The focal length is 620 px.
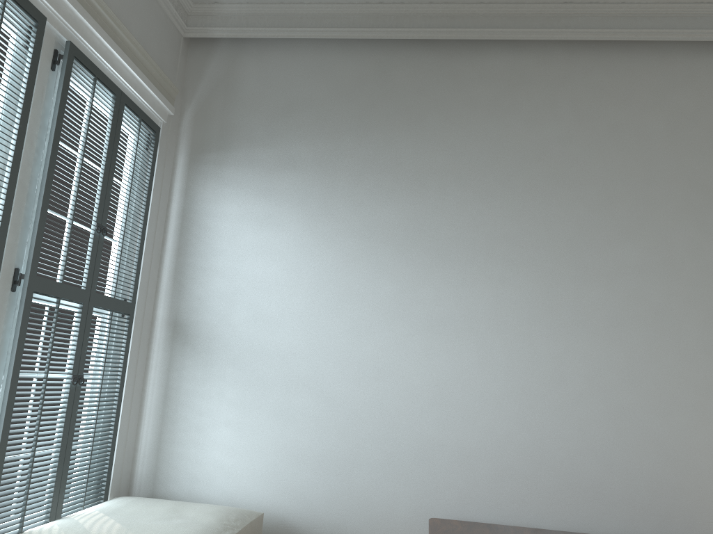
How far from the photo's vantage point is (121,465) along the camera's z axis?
10.3 ft

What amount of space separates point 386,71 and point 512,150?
844 millimetres

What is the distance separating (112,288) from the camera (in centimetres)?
306

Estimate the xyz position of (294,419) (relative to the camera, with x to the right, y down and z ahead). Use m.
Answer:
(-0.32, 0.79, 3.20)

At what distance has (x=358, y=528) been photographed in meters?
3.06

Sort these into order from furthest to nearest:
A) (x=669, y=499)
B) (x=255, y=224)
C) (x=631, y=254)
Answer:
1. (x=255, y=224)
2. (x=631, y=254)
3. (x=669, y=499)

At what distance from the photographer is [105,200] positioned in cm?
282

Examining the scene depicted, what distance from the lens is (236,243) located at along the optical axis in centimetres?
342

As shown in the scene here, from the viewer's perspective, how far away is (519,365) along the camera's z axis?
312 centimetres

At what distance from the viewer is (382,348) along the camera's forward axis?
10.5ft

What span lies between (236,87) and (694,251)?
104 inches

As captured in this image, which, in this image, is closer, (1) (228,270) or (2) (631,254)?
(2) (631,254)

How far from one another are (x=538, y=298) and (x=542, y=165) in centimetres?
72

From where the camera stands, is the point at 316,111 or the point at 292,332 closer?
the point at 292,332

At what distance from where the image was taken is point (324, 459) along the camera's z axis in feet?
10.3

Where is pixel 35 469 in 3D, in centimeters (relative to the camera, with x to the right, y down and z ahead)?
(-127, 80, 243)

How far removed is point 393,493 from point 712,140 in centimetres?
245

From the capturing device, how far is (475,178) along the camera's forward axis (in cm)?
333

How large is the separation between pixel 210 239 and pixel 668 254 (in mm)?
2417

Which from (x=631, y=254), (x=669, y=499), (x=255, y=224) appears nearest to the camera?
(x=669, y=499)

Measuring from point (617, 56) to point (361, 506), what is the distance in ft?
9.01

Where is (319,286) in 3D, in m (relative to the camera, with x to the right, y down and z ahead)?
(-0.20, 0.11, 3.31)
